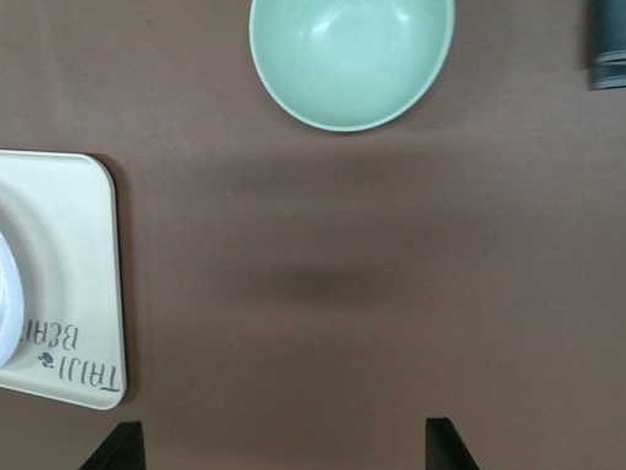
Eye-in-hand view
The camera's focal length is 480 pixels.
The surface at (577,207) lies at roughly 13.3 inches from the camera.
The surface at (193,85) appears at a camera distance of 16.2 inches.
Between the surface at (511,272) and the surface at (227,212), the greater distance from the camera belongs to the surface at (227,212).
